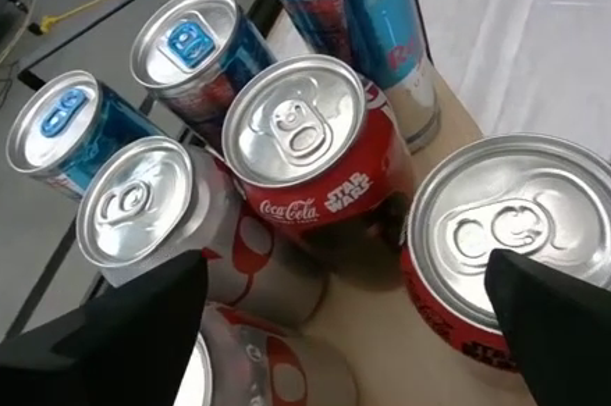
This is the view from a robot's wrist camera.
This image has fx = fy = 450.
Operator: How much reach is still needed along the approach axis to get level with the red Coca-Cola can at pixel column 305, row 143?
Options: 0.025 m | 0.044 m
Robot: 0.044 m
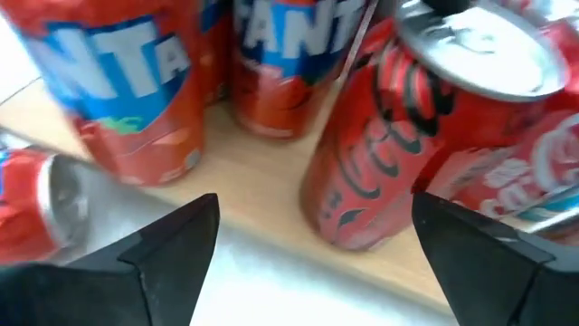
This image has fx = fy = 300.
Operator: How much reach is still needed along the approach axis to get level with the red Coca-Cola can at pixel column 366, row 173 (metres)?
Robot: 0.018 m
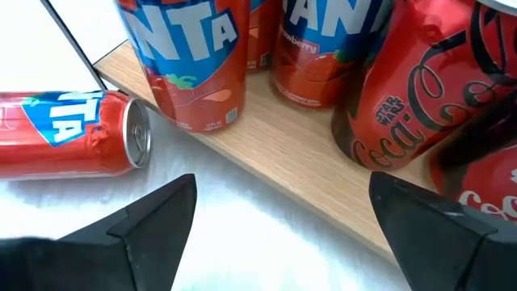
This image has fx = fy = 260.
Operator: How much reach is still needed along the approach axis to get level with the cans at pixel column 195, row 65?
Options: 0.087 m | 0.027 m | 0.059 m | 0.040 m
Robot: 0.040 m
